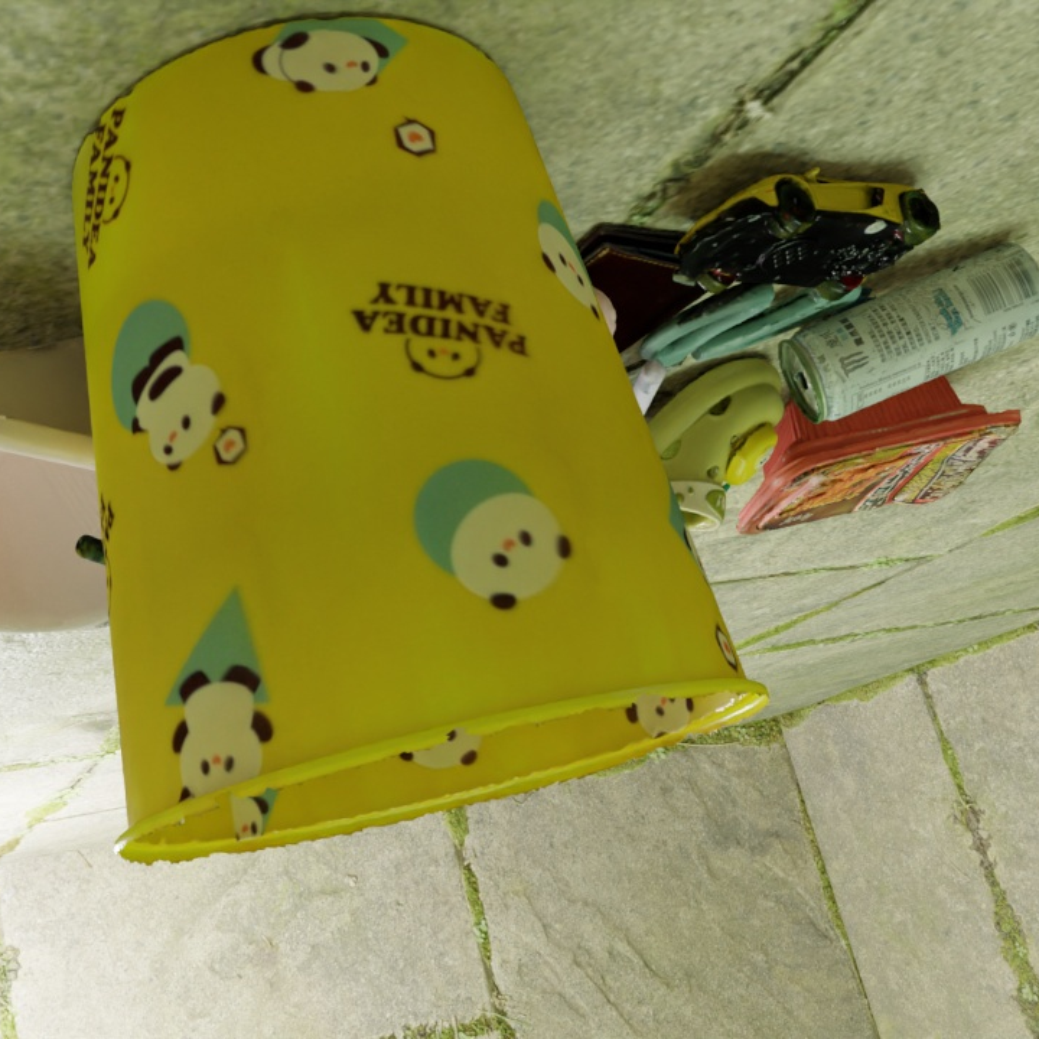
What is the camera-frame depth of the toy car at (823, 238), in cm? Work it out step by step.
Opposite edges: (685, 232), (938, 228)
True span across the view ≈ 12.5 cm
Apparent span = sqrt((938 - 685)^2 + (232 - 228)^2) = 253 px
Focal length ≈ 1320 px
Distance from the camera = focal length * true span / apparent span = 1320 * 12.5 / 253 = 65.2 cm
